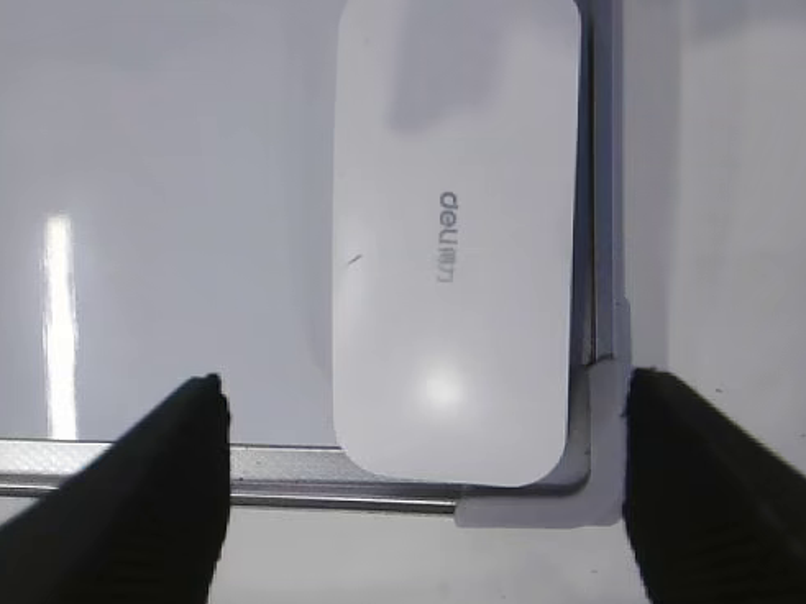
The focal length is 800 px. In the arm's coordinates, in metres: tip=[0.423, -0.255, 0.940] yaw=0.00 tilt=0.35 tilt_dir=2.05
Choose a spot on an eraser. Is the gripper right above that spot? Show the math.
Eraser: pixel (455, 230)
Going straight down, the gripper lands at: (471, 318)
Offset right in the image: about -0.004 m
Offset up in the image: about 0.023 m
Image right, in the arm's axes = (cos(yaw), sin(yaw)) = (cos(0.00), sin(0.00)) = (1.000, 0.000)
Image up, in the arm's axes = (-sin(yaw), cos(yaw)) = (0.000, 1.000)
Move = offset right * image right + offset up * image up = -0.004 * (1.000, 0.000) + 0.023 * (0.000, 1.000) = (-0.004, 0.023) m
New position = tip + move = (0.423, -0.255) + (-0.004, 0.023) = (0.419, -0.232) m
Length of the move = sqrt((-0.004)^2 + 0.023^2) = 0.023 m
Lined up (within 0.02 m)? 0.023 >= 0.02, so no
